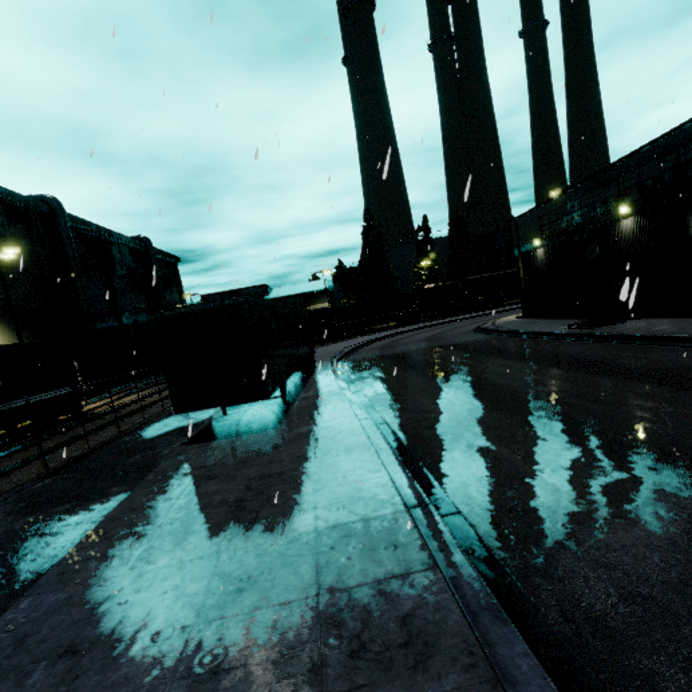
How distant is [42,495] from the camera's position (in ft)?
33.3

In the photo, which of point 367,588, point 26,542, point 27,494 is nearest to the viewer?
point 367,588

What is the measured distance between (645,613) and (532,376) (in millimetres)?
10950

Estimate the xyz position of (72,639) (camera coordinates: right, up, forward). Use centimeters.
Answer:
(-277, -299, 420)

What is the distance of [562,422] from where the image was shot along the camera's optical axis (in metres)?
8.80

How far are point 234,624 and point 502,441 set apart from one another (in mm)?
6132

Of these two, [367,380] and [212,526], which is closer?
[212,526]

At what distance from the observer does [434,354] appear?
966 inches

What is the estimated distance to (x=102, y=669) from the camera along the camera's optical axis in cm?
368

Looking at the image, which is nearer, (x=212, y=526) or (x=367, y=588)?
(x=367, y=588)

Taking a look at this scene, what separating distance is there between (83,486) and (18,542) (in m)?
3.23

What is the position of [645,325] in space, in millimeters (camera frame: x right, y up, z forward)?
(13213, 793, 18610)

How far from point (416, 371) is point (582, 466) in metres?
12.8

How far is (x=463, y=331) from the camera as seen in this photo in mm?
36348

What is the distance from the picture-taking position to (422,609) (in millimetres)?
3672

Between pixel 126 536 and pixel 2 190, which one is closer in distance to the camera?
pixel 126 536

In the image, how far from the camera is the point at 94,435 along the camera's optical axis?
16040mm

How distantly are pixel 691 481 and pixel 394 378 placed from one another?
13322 millimetres

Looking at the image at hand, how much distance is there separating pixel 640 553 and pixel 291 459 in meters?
6.22

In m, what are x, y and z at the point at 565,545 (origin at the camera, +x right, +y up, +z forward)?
(2.50, -2.28, 4.62)

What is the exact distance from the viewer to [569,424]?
8.56 m

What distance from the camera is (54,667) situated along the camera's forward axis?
12.6 ft

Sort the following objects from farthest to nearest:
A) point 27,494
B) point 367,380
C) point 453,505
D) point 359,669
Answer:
point 367,380 → point 27,494 → point 453,505 → point 359,669
